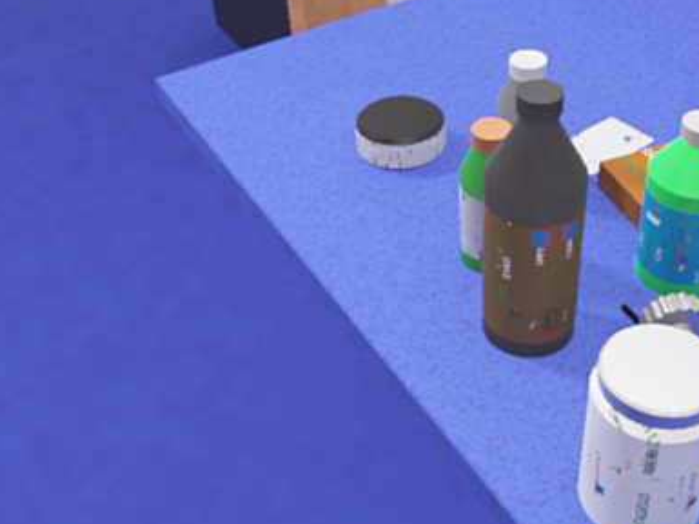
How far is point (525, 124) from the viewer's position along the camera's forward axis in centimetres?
59.9

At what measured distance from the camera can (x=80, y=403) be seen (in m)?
1.74

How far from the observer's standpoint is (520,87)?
598mm

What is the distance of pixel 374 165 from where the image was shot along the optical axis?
901 millimetres

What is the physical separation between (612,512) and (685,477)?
54mm

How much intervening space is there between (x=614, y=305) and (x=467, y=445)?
0.582 ft

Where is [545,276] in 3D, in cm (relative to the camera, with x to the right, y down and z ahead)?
(13.3, 1.0, 64.8)

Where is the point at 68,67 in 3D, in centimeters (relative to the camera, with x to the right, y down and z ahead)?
(-79.8, -55.2, 271.4)

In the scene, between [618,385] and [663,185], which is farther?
[663,185]

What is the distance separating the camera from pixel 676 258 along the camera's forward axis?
71.0 centimetres

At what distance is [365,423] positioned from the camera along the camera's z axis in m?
1.66

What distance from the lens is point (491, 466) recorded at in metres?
0.63

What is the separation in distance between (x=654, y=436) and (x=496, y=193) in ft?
0.62

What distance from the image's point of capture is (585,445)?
569mm

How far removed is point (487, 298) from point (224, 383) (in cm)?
112.6
